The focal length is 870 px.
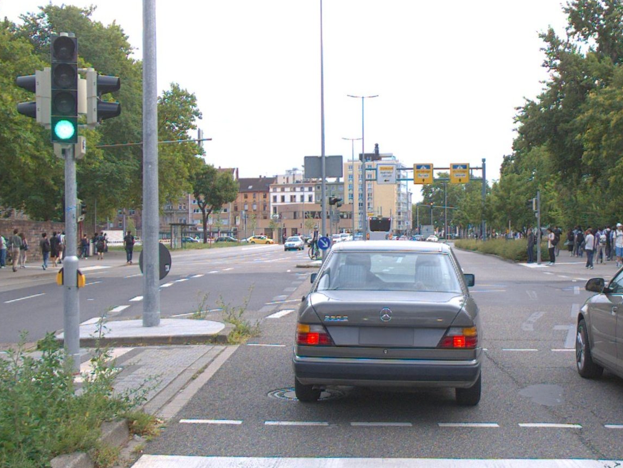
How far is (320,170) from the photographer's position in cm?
3975

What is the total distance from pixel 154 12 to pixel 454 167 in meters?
65.4

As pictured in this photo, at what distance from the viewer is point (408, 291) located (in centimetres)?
714

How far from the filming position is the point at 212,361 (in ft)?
33.9

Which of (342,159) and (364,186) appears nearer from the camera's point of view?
(342,159)

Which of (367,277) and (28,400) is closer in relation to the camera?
(28,400)

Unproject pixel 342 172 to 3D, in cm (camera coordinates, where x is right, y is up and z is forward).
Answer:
(144, 267, 3965)

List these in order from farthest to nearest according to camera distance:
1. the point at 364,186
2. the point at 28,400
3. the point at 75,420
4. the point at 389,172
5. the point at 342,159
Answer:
the point at 389,172, the point at 364,186, the point at 342,159, the point at 75,420, the point at 28,400

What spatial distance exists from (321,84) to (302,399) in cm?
3274

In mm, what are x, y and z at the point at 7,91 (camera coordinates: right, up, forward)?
(-11678, 5232, 34699)

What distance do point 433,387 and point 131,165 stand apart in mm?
55693

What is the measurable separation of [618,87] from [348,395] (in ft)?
156

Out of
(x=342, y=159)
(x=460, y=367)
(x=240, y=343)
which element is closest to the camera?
(x=460, y=367)

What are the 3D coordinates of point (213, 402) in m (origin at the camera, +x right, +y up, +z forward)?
(-0.88, -1.45, 7.99)

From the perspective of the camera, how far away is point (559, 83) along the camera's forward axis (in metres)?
68.9

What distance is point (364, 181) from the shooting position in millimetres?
72189

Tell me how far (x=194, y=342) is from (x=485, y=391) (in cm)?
534

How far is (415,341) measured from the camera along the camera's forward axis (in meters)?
6.73

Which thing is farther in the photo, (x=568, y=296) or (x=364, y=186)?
(x=364, y=186)

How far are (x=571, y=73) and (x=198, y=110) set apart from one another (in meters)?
30.8

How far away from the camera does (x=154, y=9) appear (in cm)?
1339

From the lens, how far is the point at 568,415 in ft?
24.2

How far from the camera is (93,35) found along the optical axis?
62407 millimetres
